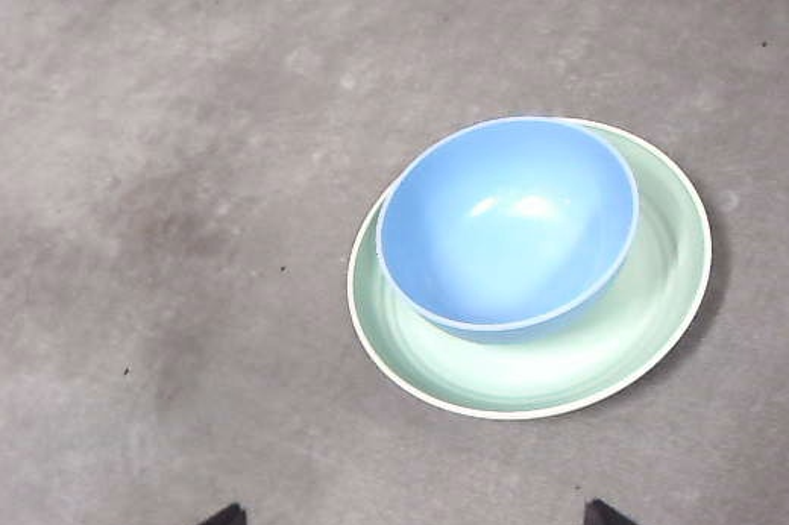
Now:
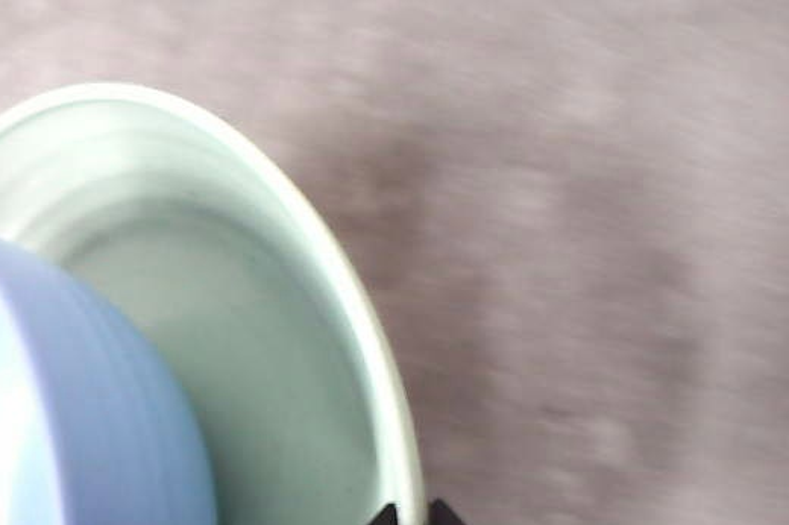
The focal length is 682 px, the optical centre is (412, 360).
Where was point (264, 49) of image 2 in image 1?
[504, 28]
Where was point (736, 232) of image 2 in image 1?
[766, 172]
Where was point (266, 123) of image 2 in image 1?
[498, 67]
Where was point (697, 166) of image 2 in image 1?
[753, 140]
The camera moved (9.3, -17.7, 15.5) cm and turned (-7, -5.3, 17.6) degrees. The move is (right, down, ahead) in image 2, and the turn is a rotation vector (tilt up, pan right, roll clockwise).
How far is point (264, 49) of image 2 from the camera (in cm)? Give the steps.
Same point in image 1: (504, 28)
Lens distortion: small
Without the rotation = (504, 28) rotated by (7, 5.3, -17.6) degrees = (450, -109)
Shift in x = 450 − 264 = 186 px
Pixels from centre = 450 − 412 = 38 px
Depth = (focal length × move right − pixels from centre × move ahead) ÷ shift = (682 × 9.3 − 38 × 15.5) ÷ 186 = (6342.6 − 589) ÷ 186 = 5753.6 ÷ 186 = 30.9 cm
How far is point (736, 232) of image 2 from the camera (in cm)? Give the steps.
Same point in image 1: (766, 172)
Lens distortion: small
Without the rotation = (766, 172) rotated by (7, 5.3, -17.6) degrees = (775, -54)
Shift in y = -54 − 232 = -286 px
Pixels from centre = -54 − 360 = -414 px
Depth = (focal length × move down − pixels from centre × move ahead) ÷ shift = (682 × (-17.7) − (-414) × 15.5) ÷ (-286) = (-12071.4 − (-6417)) ÷ (-286) = -5654.4 ÷ (-286) = 19.8 cm
